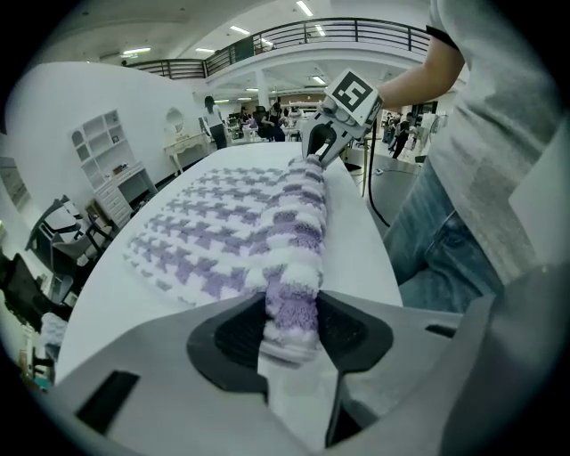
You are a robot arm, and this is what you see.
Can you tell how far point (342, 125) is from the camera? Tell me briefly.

20.9 cm or so.

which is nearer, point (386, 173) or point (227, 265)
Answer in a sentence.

Point (227, 265) is in front.

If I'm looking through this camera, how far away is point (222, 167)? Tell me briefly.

Maybe 39.8 cm.

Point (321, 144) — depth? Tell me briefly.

27.8 cm or so.

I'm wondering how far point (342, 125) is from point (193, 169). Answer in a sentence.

My estimate is 52.0 cm.

